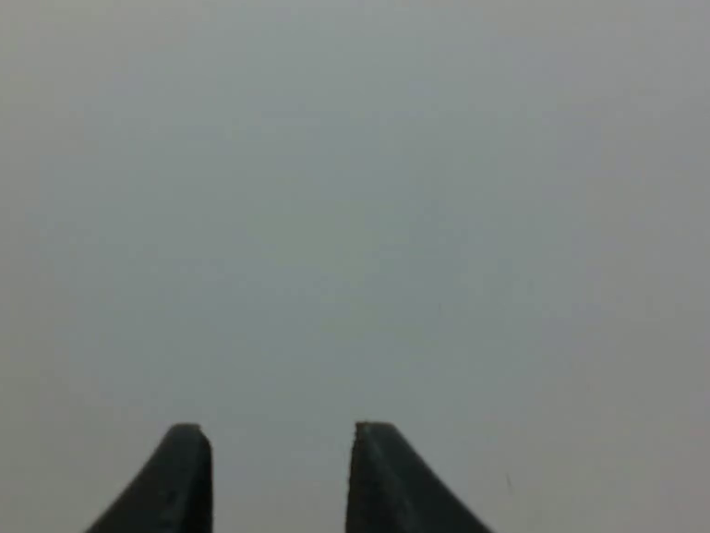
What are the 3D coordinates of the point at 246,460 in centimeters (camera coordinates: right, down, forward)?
(-6.1, 10.9, 46.1)

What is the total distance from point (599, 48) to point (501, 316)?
5.72 inches

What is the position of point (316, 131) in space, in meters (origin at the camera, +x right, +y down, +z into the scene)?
(-0.020, -0.069, 0.428)

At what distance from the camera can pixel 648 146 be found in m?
0.452

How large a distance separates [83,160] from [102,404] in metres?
0.133

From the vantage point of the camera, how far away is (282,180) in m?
0.431

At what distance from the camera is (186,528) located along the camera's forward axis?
0.087 metres

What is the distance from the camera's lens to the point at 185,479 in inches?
3.78

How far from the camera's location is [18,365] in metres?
0.435

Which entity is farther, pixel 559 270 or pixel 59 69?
pixel 559 270

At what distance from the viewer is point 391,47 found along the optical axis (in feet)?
1.392

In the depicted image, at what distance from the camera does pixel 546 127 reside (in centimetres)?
44.3

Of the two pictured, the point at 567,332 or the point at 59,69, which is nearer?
the point at 59,69

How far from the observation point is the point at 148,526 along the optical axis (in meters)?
0.085

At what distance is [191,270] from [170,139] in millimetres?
70

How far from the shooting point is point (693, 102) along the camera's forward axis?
450 millimetres

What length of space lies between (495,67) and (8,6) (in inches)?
9.61

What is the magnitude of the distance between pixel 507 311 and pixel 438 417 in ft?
0.228

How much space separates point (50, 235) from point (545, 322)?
0.883ft

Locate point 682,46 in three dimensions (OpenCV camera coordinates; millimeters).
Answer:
(163, -110, 443)

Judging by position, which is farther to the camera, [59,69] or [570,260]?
[570,260]
